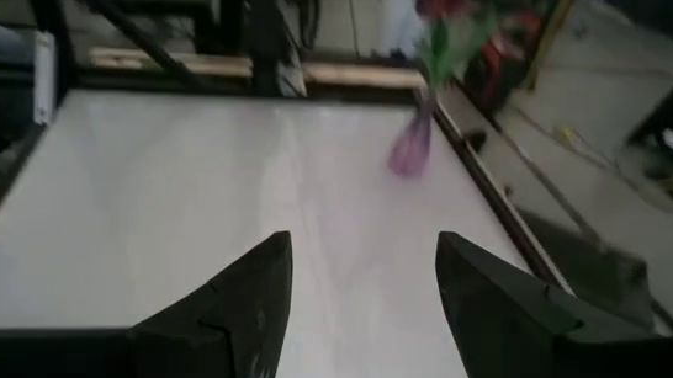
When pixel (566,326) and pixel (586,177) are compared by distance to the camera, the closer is pixel (566,326).
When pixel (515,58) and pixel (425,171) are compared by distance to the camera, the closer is pixel (425,171).
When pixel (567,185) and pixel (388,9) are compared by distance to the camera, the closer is pixel (567,185).
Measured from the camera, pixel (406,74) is 1.02 m away.
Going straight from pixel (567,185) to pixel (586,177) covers 0.19 m.
